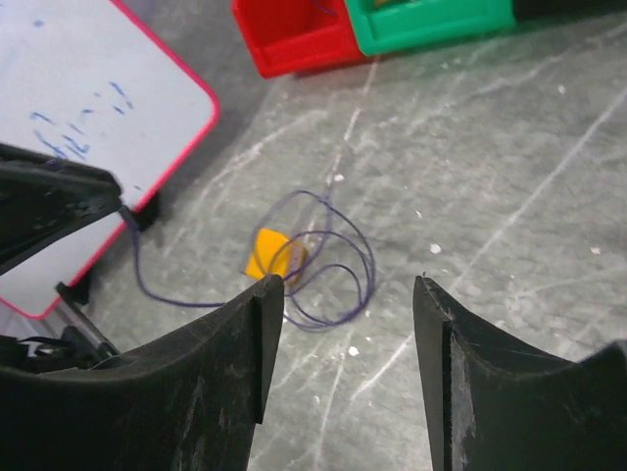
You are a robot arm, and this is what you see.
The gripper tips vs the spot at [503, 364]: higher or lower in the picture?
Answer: higher
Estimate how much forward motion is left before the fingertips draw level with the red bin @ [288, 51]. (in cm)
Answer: approx. 28.7 cm
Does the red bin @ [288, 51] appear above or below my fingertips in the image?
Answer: above
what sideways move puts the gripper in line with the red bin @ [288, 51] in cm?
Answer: 6.3 cm to the left
